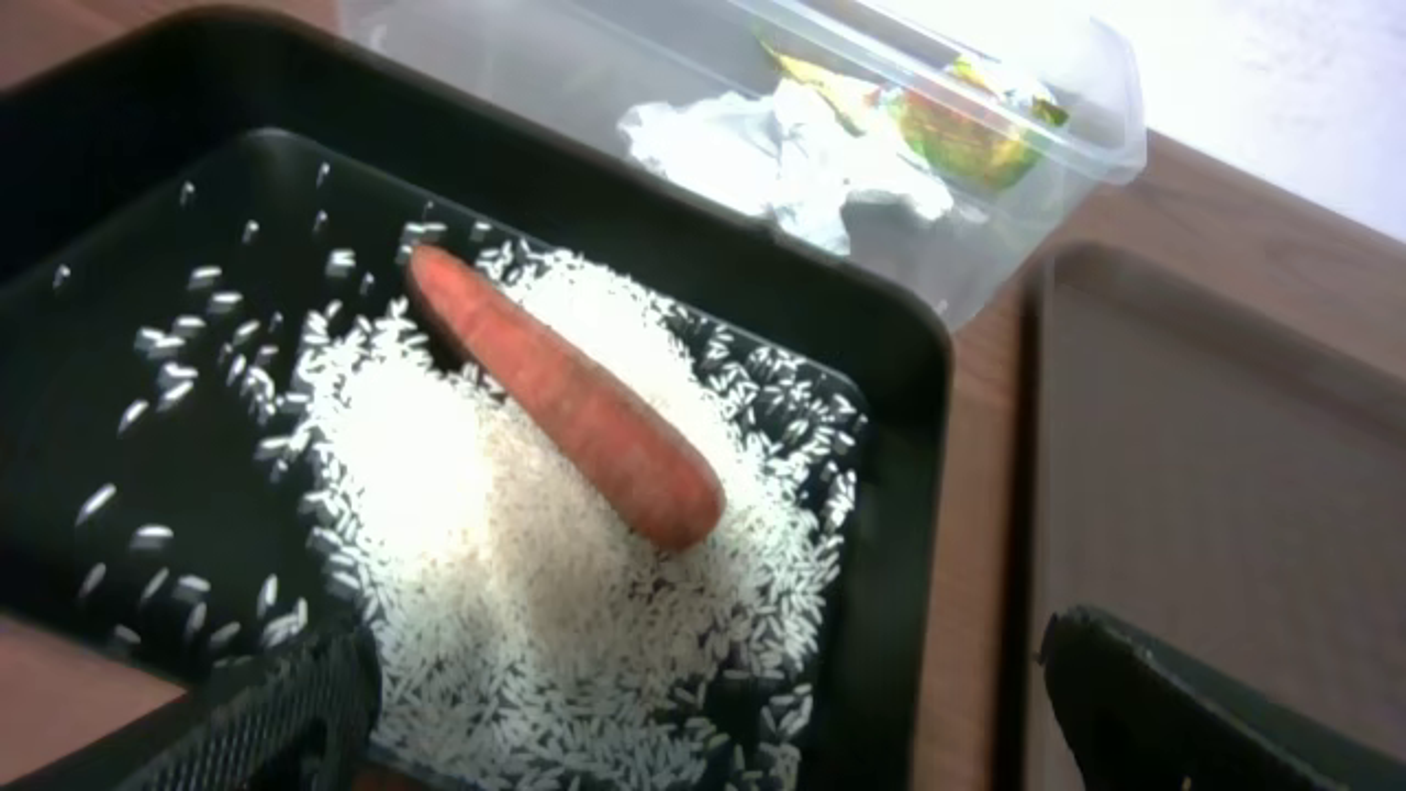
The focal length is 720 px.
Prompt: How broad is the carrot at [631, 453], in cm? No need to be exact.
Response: Approx. 2 centimetres

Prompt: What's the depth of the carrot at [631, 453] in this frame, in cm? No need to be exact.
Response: Approx. 19 centimetres

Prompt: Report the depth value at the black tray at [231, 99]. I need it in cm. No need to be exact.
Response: Approx. 25 centimetres

